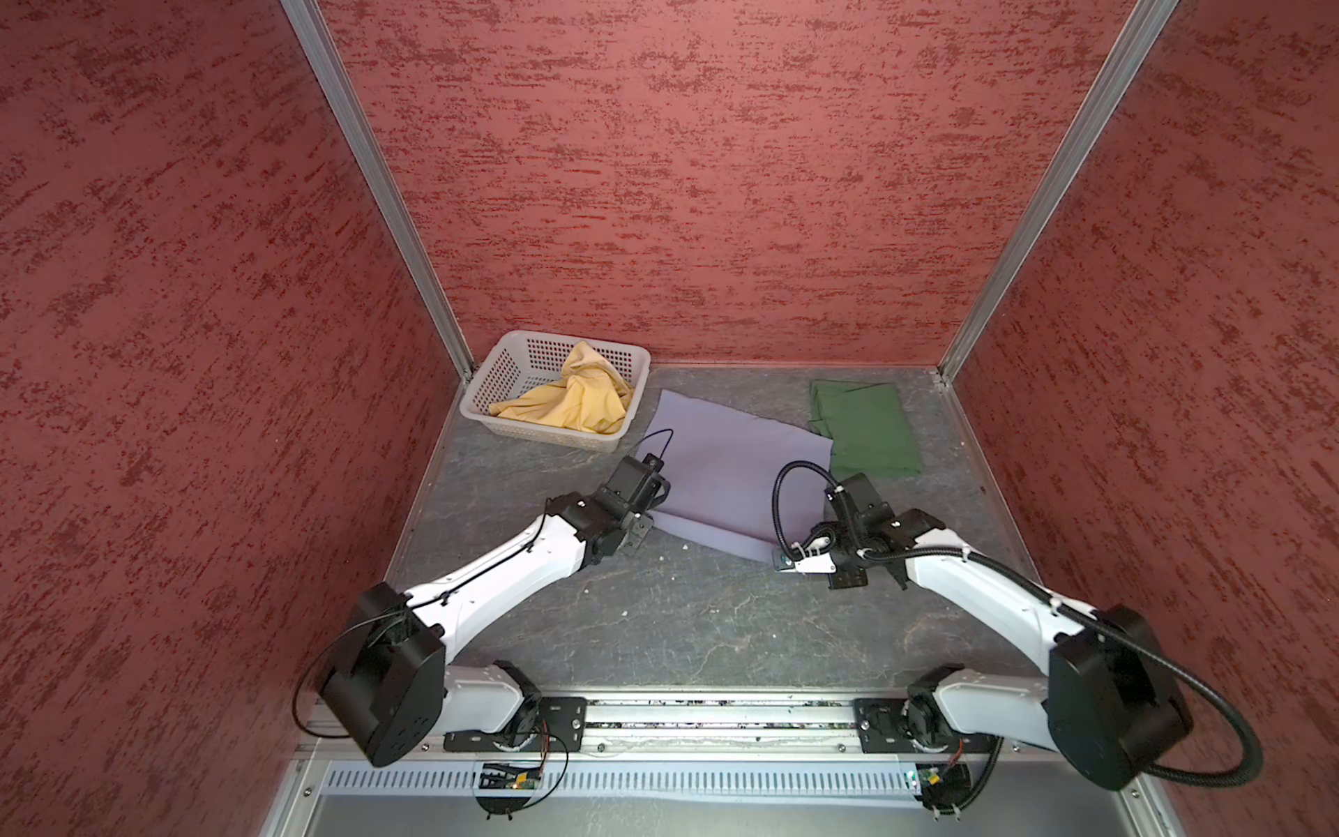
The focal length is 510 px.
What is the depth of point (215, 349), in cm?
60.8
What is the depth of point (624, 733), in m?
0.760
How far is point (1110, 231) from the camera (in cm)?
82.0
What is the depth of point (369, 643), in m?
0.462
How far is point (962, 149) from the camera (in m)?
0.887
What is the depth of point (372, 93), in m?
0.818
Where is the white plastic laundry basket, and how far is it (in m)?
(579, 392), 0.986 m
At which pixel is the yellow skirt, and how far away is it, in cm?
(591, 395), 98.9 cm
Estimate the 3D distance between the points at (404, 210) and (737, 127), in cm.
64.5
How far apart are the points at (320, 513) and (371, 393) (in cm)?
23.0
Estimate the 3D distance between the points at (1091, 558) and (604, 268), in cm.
103.1
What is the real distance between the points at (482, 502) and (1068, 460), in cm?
109.1
